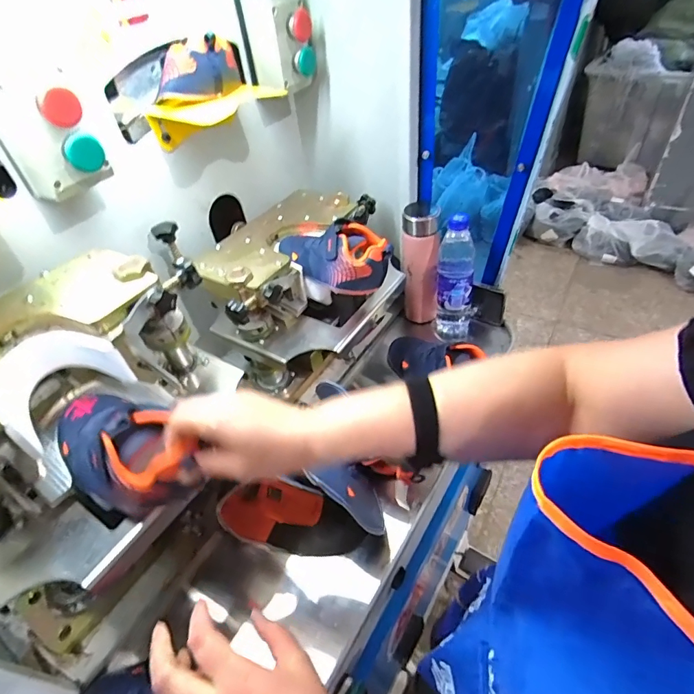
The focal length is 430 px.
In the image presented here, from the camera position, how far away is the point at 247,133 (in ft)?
2.408

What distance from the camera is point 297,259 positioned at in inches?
25.34

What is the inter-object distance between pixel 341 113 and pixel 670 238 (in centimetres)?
197.8

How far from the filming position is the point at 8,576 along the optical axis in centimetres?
39.3

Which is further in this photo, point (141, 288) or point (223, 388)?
point (223, 388)

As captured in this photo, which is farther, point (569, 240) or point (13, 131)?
point (569, 240)

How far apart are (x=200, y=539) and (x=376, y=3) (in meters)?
0.810

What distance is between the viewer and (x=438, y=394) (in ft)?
1.181

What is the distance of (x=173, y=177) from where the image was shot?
2.090 ft

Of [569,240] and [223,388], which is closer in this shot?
[223,388]

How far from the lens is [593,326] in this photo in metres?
1.826

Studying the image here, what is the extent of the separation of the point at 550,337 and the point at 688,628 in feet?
5.881

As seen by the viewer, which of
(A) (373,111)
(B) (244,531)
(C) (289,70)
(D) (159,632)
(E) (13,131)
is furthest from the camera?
(A) (373,111)

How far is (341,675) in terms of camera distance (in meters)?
0.486

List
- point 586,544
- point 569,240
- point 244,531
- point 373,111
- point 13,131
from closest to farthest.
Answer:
point 586,544
point 13,131
point 244,531
point 373,111
point 569,240

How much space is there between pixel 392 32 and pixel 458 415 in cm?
62.5

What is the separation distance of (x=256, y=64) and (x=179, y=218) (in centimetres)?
27.7

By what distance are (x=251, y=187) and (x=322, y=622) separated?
2.423 ft

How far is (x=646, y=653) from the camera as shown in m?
0.179

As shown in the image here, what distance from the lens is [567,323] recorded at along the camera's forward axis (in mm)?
1832

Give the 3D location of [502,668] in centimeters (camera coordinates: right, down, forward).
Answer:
(9.3, 19.3, 25.8)

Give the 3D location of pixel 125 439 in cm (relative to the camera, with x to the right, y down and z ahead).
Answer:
(-20.6, 8.6, 40.0)

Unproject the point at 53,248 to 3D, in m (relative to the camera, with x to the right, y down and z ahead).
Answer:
(-0.365, -0.122, 0.533)
